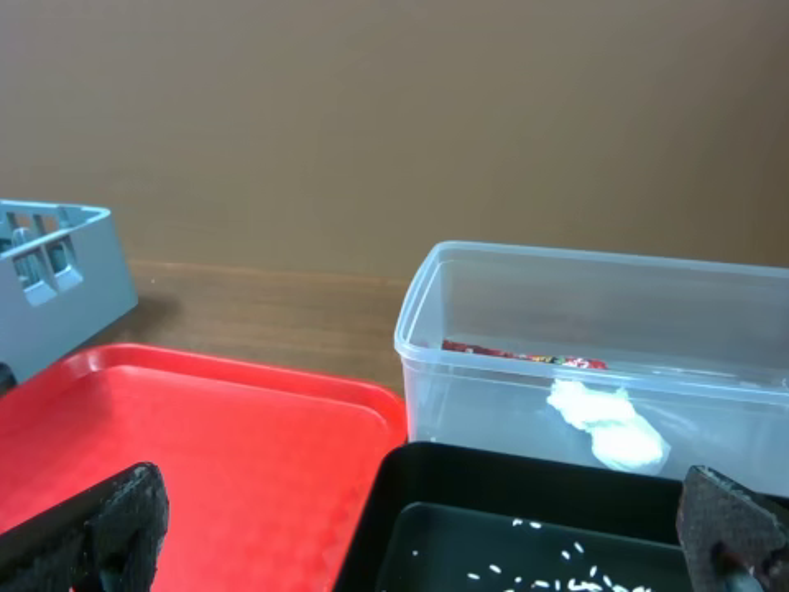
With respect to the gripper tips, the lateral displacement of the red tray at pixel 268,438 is 0.110m to the left.
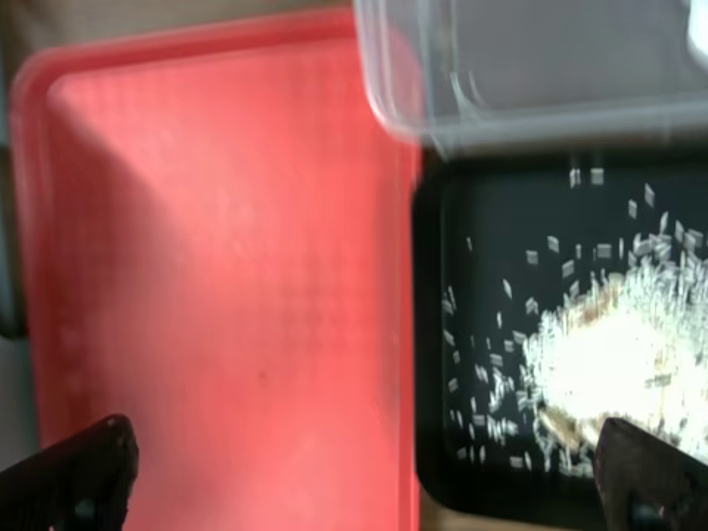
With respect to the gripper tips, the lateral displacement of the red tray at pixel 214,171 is 0.100m to the left.
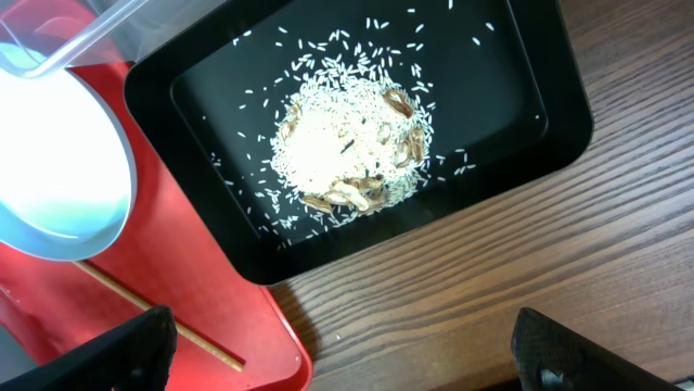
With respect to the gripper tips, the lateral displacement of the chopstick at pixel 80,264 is 0.261m to the left.
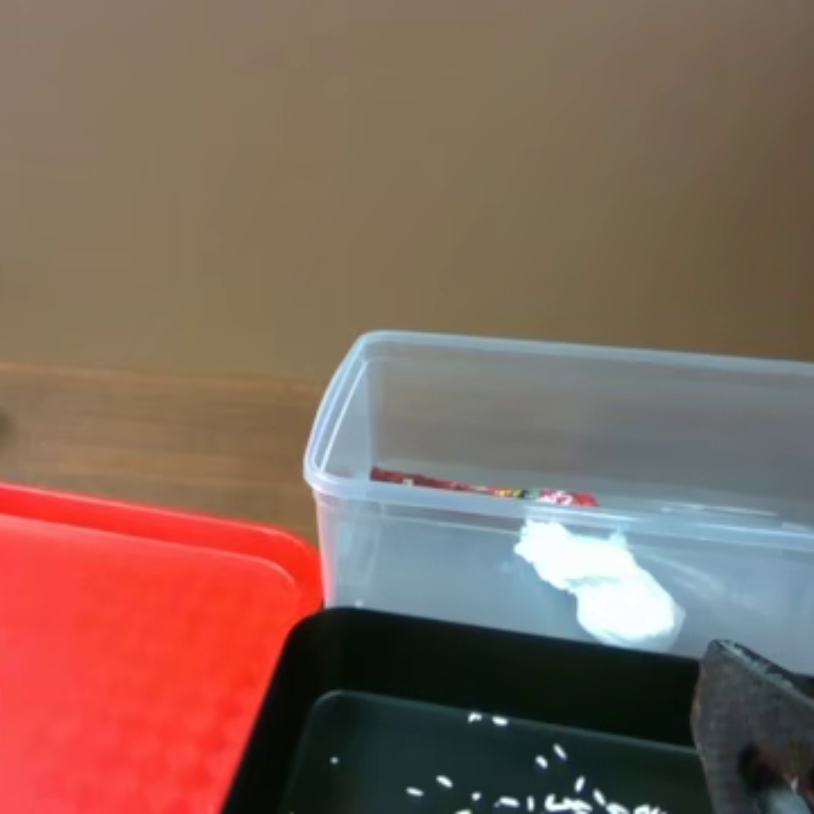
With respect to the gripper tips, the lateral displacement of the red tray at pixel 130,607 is 0.109m to the left.
